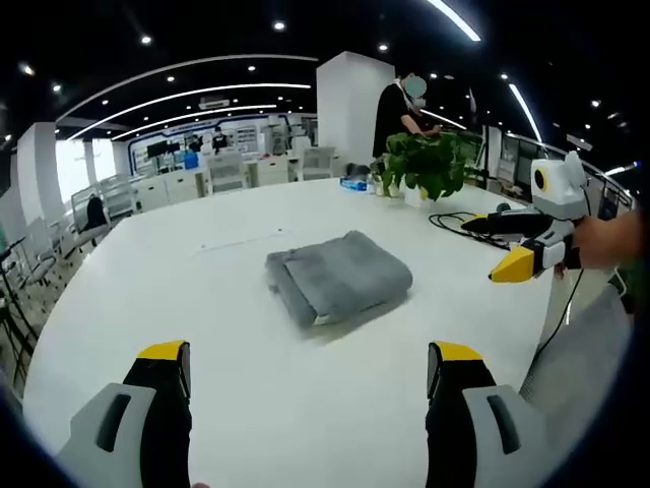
<question>How far from the camera would you say the grey terry towel at (340, 277) is? No need to be exact.</question>
<answer>~32 cm.</answer>
<question>how far between point (347, 155) and the white table at (152, 305)
No need to be exact.</question>
<answer>~330 cm.</answer>
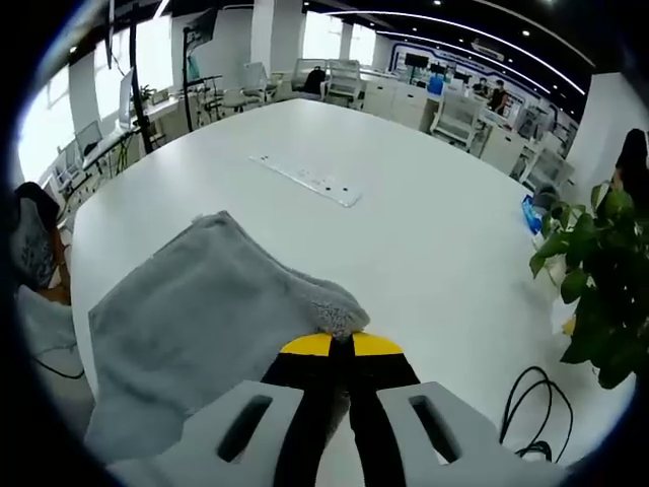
<question>How far from the camera would you say point (388, 280) is? No need to be exact.</question>
<answer>~28 cm.</answer>
<question>how far between point (388, 280) and point (326, 306)
No need to be exact.</question>
<answer>~18 cm.</answer>
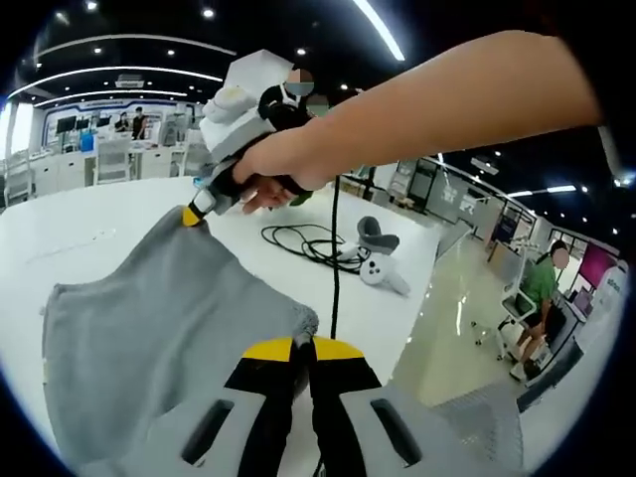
<question>How far from the camera would you say the controller at (379, 269) is? No need to be exact.</question>
<answer>~48 cm.</answer>
<question>how far between point (265, 70) and the controller at (379, 269)
No need to be exact.</question>
<answer>~363 cm.</answer>
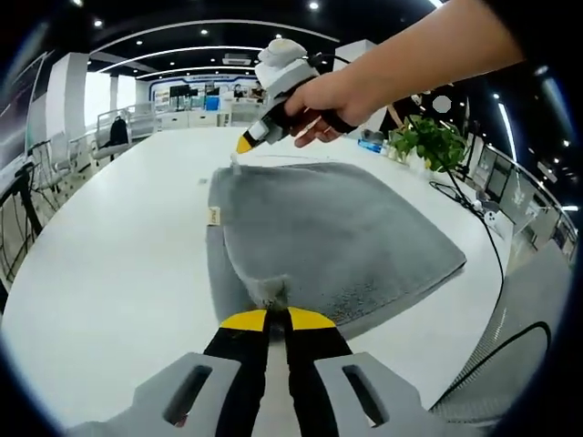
<question>How far from the camera would you say the grey towel at (345, 237) is? No need to be exact.</question>
<answer>~23 cm.</answer>
<question>how far between the potted plant at (428, 146) and point (167, 168)
No need to be exact.</question>
<answer>~93 cm.</answer>
